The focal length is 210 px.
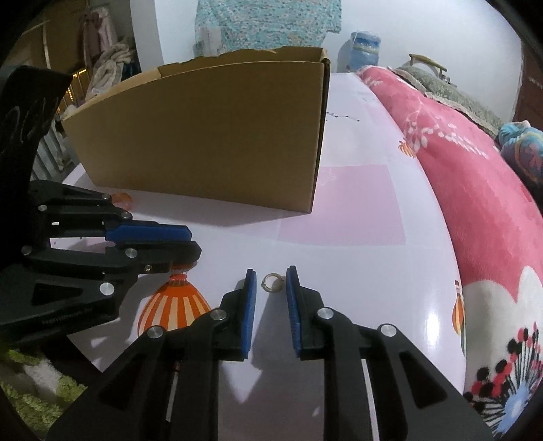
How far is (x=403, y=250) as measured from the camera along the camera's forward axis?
0.12 m

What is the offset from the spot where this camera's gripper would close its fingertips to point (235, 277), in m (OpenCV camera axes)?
(-0.023, -0.001, 0.005)

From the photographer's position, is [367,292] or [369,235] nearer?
[367,292]

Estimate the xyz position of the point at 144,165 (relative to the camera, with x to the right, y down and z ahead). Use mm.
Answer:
(-114, -55, 163)

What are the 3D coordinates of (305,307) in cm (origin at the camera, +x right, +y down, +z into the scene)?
(1.6, 3.6, 8.5)

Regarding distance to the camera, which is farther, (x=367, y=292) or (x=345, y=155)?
(x=345, y=155)

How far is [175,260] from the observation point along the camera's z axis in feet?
0.38

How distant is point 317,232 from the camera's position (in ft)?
0.50

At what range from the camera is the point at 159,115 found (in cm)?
11.6

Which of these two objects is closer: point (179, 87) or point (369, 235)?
point (179, 87)

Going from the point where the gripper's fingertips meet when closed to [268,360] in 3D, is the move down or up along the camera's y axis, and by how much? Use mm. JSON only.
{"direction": "down", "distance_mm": 39}

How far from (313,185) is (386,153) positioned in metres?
0.12

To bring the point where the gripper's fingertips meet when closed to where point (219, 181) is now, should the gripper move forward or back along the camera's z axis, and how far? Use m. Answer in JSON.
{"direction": "forward", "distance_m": 0.031}

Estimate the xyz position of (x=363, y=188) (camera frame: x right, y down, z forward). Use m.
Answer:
(0.083, -0.032, 0.169)

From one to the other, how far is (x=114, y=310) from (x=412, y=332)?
0.504ft

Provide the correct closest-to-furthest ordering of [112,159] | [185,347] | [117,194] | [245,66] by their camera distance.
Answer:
[185,347] < [245,66] < [112,159] < [117,194]

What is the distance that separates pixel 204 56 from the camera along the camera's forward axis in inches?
9.59

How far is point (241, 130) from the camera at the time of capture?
11.7 centimetres

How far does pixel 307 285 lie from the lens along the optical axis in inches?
4.94

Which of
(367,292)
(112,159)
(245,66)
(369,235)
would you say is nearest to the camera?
(245,66)

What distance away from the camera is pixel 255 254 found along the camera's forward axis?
0.474ft

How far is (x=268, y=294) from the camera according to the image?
0.12 m

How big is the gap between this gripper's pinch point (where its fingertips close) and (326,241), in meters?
0.05

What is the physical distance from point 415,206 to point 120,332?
0.25 metres

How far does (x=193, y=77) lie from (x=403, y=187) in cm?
18.6

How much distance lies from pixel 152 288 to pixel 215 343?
0.09m

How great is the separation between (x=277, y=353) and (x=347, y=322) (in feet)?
0.17
